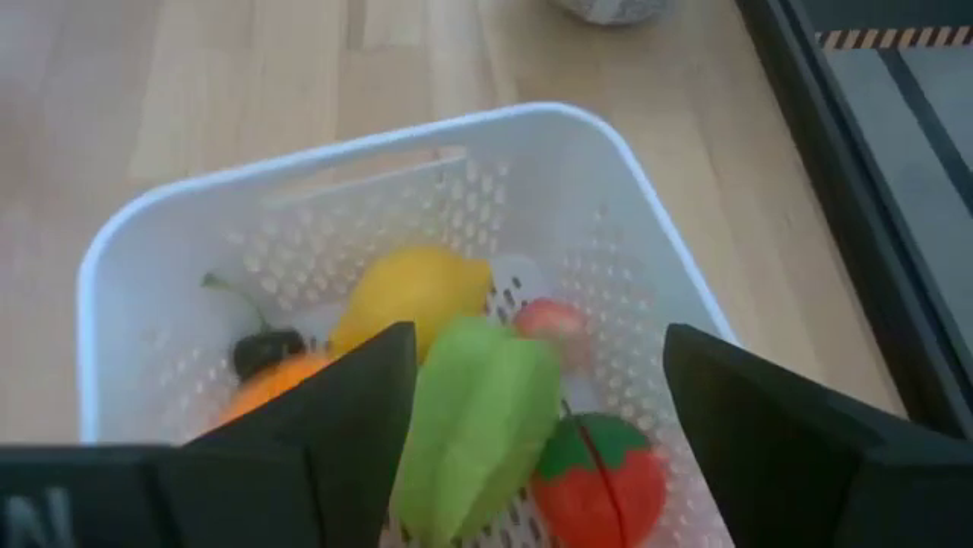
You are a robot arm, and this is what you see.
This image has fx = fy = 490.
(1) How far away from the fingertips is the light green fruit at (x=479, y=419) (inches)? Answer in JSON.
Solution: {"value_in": 1.9}
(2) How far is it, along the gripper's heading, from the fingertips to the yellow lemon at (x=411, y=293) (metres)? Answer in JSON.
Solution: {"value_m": 0.058}
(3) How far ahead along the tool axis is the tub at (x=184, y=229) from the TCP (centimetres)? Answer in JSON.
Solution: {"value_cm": 3.6}
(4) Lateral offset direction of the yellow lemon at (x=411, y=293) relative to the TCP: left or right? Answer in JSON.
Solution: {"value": "left"}
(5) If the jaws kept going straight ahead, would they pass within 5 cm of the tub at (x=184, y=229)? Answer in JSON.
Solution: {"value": false}
